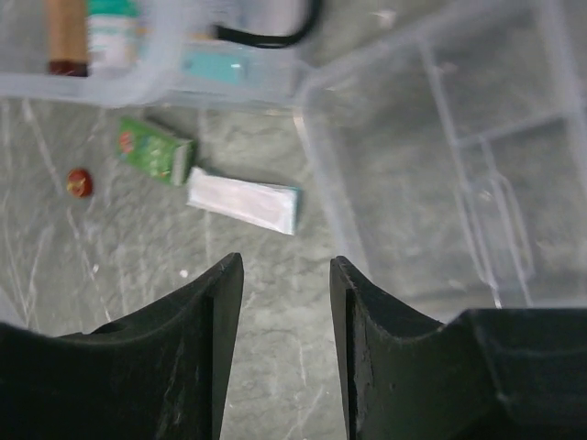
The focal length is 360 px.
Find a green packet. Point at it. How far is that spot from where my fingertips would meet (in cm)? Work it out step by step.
Where the fingertips would meet: pixel (292, 258), depth: about 14.9 cm
Green packet: pixel (151, 148), depth: about 25.2 cm
Ahead = object depth - fingertip depth = 25.2 - 14.9 = 10.3 cm
Right of the fingertips: about -10.1 cm
Down from the fingertips: about -6.5 cm
Total distance = sqrt(ahead^2 + right^2 + down^2) = sqrt(10.3^2 + (-10.1)^2 + (-6.5)^2) = 15.8 cm
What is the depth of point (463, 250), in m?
0.194
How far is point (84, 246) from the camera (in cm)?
34.1
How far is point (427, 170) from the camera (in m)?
0.195
